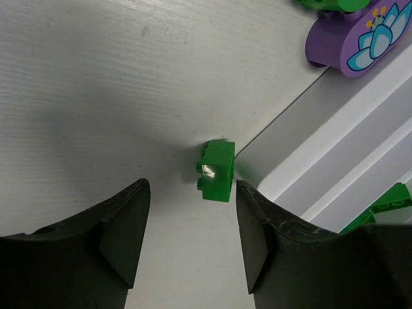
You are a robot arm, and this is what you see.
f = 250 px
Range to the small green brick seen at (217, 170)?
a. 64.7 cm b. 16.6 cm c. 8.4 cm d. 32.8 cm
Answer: b.
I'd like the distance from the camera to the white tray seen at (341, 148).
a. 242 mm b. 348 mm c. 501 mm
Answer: a.
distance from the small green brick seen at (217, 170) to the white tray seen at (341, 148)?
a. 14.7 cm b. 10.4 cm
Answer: a.
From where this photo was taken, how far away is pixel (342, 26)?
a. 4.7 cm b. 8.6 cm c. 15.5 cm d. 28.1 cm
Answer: c.
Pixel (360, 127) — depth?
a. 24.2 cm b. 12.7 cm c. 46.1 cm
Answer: a.
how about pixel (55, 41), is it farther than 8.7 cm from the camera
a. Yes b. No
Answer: a.
